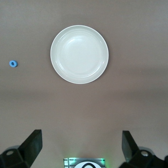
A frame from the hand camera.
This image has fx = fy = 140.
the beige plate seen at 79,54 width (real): 19.8 centimeters
